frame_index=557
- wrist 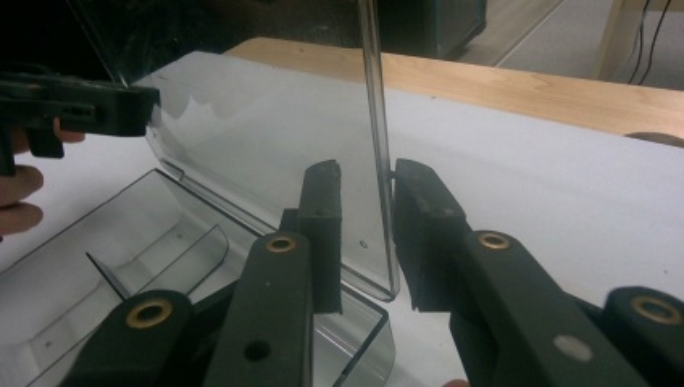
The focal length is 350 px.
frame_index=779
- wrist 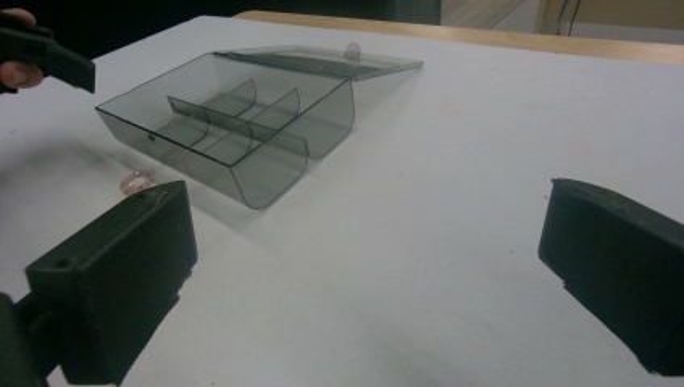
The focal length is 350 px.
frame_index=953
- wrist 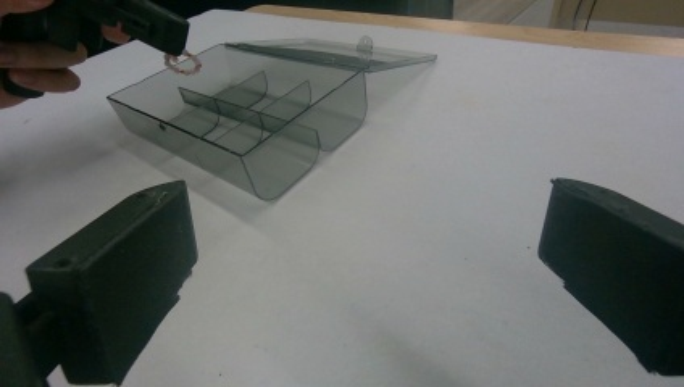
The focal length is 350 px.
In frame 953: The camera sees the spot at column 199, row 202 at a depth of 24 cm.
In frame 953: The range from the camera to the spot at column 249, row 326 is 17 cm.
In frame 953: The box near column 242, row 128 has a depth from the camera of 30 cm.
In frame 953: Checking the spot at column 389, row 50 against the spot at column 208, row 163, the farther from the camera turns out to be the spot at column 389, row 50.
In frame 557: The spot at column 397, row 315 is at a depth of 17 cm.
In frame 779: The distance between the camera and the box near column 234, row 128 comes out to 29 cm.
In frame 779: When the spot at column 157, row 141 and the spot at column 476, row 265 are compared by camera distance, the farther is the spot at column 157, row 141.
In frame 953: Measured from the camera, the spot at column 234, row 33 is 53 cm away.
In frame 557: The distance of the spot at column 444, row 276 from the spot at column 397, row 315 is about 10 cm.
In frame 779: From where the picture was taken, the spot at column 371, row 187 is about 24 cm away.
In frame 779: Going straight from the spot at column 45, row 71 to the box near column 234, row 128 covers 15 cm.
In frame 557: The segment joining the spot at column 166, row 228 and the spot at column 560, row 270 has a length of 24 cm.
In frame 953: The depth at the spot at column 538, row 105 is 27 cm.
